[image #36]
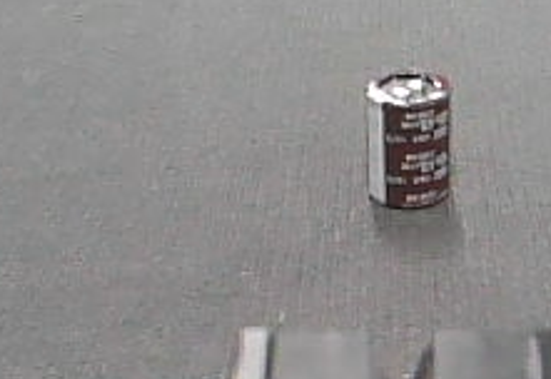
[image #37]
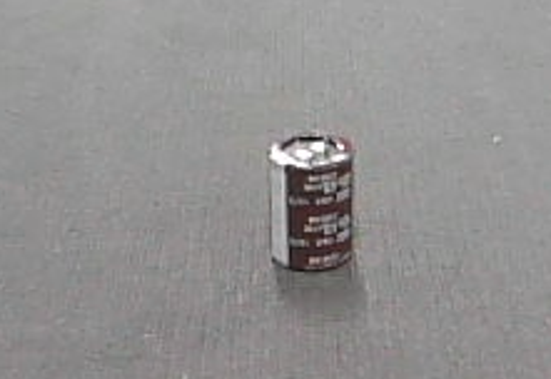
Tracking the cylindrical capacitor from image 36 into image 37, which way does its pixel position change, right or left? Left.
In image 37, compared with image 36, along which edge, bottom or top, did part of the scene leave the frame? Bottom.
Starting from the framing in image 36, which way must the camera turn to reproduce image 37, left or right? Right.
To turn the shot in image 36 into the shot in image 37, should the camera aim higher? Yes.
